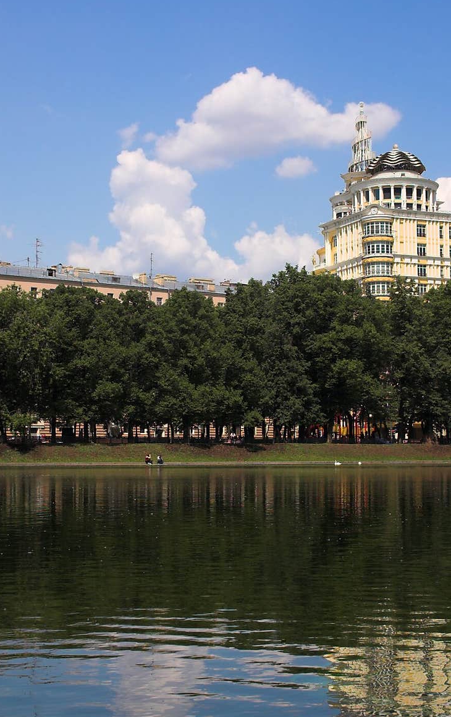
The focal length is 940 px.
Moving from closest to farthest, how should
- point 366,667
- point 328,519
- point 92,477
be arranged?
1. point 366,667
2. point 328,519
3. point 92,477

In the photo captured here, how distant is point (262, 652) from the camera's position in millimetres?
16020

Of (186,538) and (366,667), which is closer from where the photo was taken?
(366,667)

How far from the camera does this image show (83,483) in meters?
67.5

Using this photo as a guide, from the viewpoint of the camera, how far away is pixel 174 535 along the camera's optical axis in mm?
33373

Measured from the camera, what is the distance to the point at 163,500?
51.3 meters

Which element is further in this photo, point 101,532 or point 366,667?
point 101,532

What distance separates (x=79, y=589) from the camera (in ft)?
72.8

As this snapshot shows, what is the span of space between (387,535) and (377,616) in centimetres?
1501

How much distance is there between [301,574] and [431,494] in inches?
1355

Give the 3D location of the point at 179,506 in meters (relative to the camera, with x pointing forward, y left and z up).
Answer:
(46.91, 2.31, -7.46)

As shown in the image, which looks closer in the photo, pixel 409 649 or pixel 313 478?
pixel 409 649

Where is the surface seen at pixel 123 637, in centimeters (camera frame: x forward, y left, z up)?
(1720, 189, -516)

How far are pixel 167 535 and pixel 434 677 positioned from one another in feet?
64.9

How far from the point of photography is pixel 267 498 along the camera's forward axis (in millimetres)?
53154

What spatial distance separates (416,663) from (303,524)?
22277 millimetres

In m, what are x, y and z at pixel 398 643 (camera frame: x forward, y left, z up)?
(16.75, -3.11, -5.12)

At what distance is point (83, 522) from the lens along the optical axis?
37935 mm

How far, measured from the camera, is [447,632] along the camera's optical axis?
17650 mm

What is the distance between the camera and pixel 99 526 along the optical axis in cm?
3654

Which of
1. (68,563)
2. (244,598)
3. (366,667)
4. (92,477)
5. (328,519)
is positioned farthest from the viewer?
(92,477)

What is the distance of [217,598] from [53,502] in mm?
29382

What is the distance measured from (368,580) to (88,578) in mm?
7089
